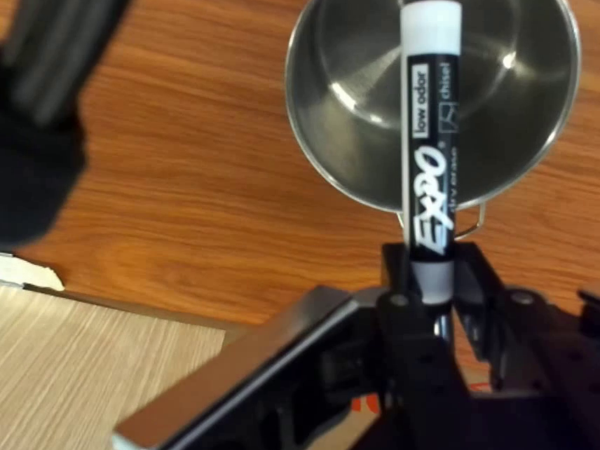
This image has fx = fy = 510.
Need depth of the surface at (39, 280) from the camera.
0.335 m

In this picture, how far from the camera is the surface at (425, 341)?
0.101 m

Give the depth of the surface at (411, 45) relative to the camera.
0.145 m

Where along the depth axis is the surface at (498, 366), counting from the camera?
0.121 m

